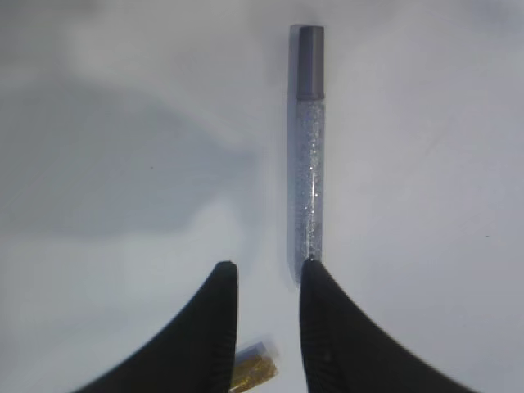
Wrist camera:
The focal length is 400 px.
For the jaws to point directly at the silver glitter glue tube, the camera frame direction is up.
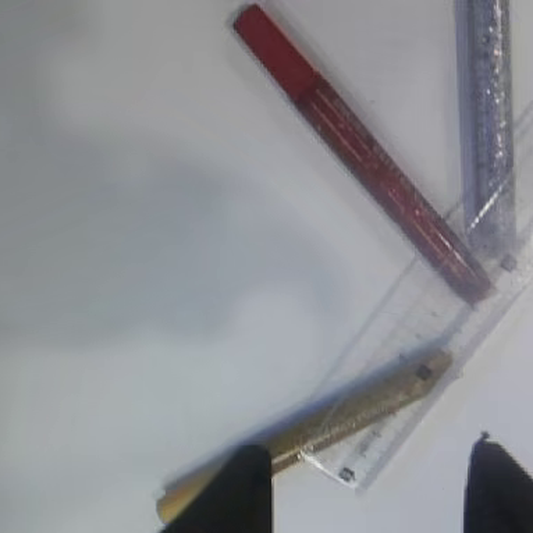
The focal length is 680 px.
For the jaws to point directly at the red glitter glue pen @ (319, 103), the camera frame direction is up.
